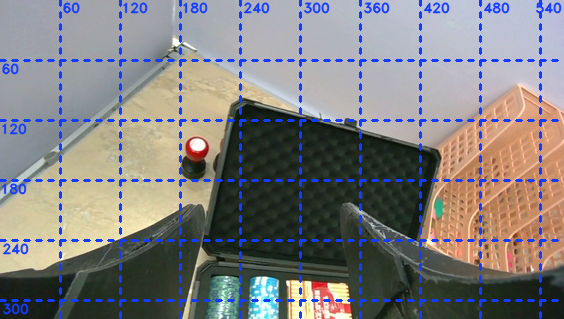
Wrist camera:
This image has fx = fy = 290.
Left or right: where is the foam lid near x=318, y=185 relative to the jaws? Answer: Right.
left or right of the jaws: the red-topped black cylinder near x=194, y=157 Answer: Left.
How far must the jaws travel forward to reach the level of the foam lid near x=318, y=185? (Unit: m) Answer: About 0.178 metres.
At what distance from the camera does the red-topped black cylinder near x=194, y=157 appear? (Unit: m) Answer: About 0.437 metres.
